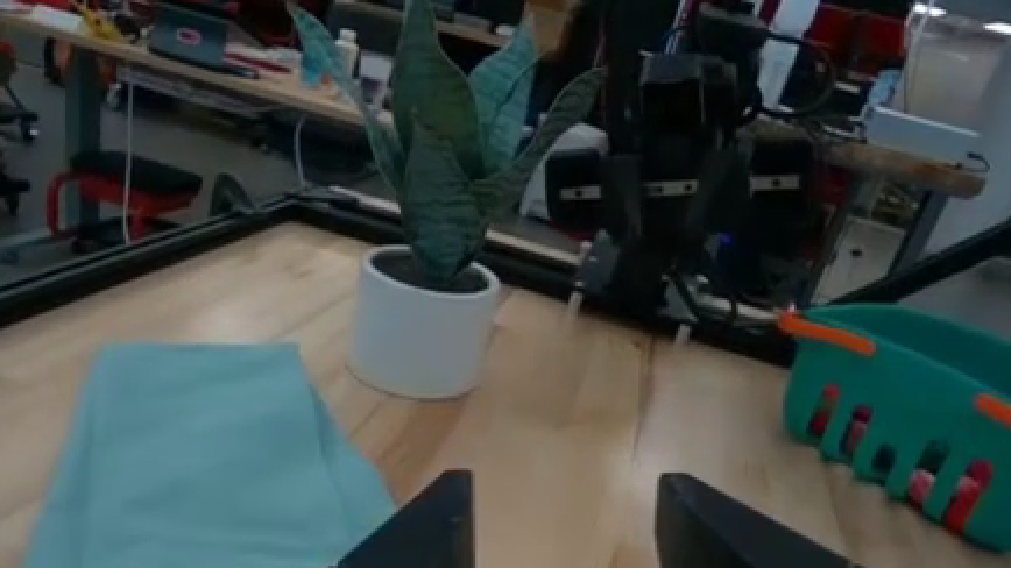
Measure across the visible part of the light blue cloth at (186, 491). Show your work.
Physical span ≈ 14.8 cm
Edge pixels: (50, 491), (385, 491)
Span in pixels = 385 − 50 = 335 px
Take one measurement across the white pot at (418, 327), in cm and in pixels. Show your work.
Physical span ≈ 8.5 cm
Edge pixels: (358, 310), (485, 340)
Span in pixels = √((485 − 358)² + (340 − 310)²) = 130 px
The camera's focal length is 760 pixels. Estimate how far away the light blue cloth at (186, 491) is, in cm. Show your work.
Distance from the camera = focal length × physical span ÷ span in pixels = 760 × 14.8 ÷ 335 = 33.6 cm
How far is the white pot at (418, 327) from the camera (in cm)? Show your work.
Distance from the camera = focal length × physical span ÷ span in pixels = 760 × 8.5 ÷ 130 = 49.7 cm
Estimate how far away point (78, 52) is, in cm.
267.6
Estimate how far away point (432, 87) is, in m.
0.404
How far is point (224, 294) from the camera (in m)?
0.577
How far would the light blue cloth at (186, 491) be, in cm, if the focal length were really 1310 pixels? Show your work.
Distance from the camera = focal length × physical span ÷ span in pixels = 1310 × 14.8 ÷ 335 = 57.9 cm
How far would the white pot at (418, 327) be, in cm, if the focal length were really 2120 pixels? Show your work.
Distance from the camera = focal length × physical span ÷ span in pixels = 2120 × 8.5 ÷ 130 = 138.6 cm
